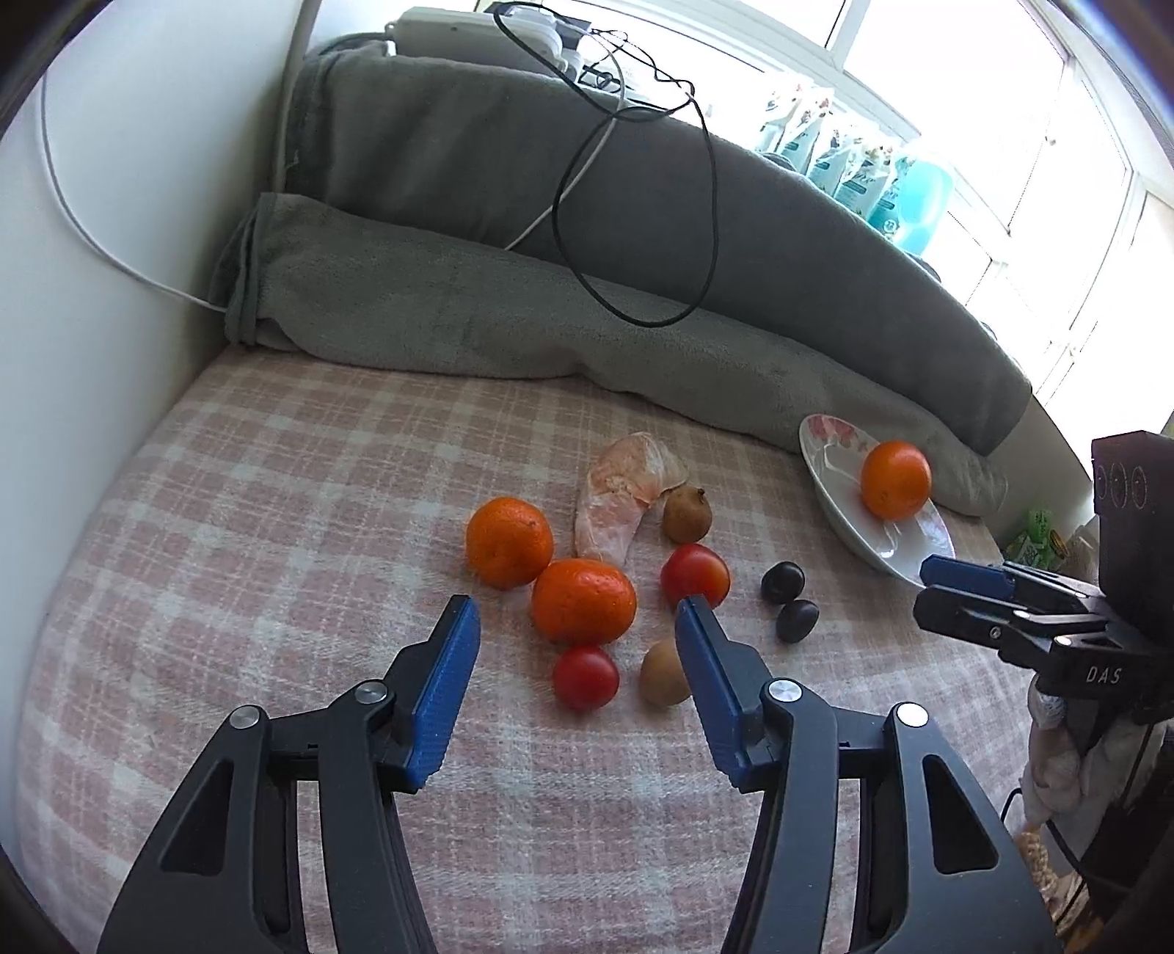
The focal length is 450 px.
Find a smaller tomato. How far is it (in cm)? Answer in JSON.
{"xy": [585, 677], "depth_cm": 15.2}
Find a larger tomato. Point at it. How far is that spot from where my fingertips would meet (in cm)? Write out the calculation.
Where the fingertips would meet: pixel (578, 606), depth ≈ 13.1 cm
Larger tomato: pixel (694, 577), depth ≈ 19.4 cm
Ahead = object depth - fingertip depth = 19.4 - 13.1 = 6.3 cm
Right of the fingertips ≈ 5.2 cm
Down from the fingertips ≈ 0.5 cm
Straight-line distance = √(ahead² + right² + down²) = √(6.3² + 5.2² + 0.5²) = 8.2 cm
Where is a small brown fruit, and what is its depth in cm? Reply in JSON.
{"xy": [665, 674], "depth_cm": 16.2}
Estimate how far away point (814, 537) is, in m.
0.281
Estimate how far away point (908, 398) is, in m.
0.369
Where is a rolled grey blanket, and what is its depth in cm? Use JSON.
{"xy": [514, 323], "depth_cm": 26.6}
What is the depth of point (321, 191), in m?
0.225
